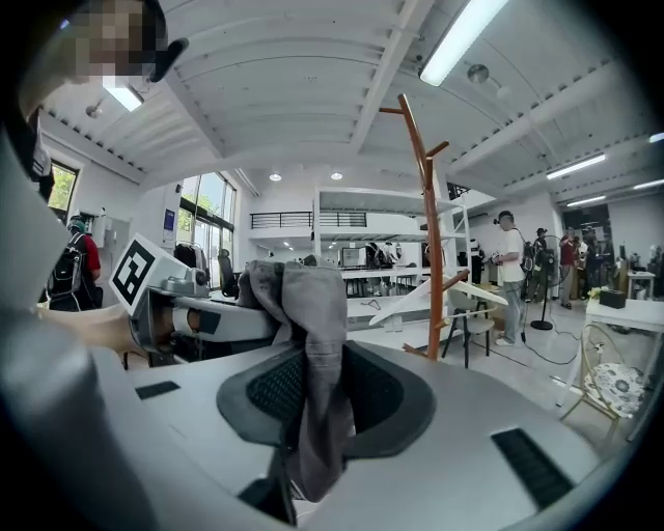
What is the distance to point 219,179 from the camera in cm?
500.3

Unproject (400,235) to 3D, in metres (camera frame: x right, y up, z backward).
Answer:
(0.787, 0.326, -1.702)

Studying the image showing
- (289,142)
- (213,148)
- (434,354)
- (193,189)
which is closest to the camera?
(434,354)

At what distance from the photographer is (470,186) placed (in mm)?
2391

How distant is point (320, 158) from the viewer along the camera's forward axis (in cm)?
201.3

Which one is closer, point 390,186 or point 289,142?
point 289,142

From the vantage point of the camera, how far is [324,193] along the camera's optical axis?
151.4cm

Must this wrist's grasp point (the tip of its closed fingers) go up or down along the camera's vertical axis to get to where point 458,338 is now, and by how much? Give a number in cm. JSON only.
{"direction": "down", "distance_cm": 97.3}

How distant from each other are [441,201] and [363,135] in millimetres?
1267

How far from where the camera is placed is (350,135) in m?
1.83

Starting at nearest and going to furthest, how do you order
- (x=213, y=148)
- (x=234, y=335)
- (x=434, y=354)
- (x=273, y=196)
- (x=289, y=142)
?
1. (x=234, y=335)
2. (x=434, y=354)
3. (x=213, y=148)
4. (x=289, y=142)
5. (x=273, y=196)

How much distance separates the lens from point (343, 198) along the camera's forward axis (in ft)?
5.48

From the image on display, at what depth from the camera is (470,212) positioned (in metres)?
3.78

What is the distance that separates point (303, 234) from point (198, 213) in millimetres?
4491

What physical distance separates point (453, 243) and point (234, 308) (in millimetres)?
2818

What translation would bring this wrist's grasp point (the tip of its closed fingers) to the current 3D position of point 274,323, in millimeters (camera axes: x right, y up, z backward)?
(-41, 4, -15)

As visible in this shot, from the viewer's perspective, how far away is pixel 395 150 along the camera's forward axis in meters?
2.10

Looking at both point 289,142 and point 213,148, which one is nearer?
point 213,148

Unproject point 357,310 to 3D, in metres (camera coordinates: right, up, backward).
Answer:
(0.265, -0.491, -1.613)

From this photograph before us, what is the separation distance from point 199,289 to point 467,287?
1.925 feet

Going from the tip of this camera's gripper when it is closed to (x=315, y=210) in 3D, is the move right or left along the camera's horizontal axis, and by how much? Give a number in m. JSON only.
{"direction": "left", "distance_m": 0.150}

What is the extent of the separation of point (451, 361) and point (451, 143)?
117.42 inches

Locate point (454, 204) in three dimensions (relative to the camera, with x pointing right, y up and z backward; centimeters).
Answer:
(159.0, 77.4, -166.3)

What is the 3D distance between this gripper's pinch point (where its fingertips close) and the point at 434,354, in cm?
44.7

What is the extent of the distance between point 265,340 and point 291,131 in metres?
2.49

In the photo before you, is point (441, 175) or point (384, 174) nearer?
point (441, 175)

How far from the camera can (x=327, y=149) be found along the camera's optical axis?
6.515 feet
